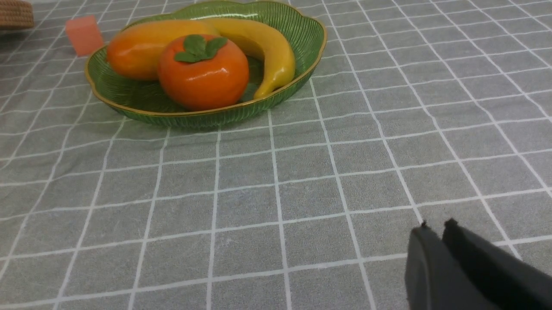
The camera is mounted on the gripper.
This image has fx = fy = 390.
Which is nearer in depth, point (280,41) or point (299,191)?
point (299,191)

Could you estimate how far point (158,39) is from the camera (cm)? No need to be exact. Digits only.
40

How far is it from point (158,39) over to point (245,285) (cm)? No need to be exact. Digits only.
27

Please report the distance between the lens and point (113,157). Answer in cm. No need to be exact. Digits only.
35

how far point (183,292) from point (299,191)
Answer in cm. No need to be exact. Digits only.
11

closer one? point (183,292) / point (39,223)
point (183,292)

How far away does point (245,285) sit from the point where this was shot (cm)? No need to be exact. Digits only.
24

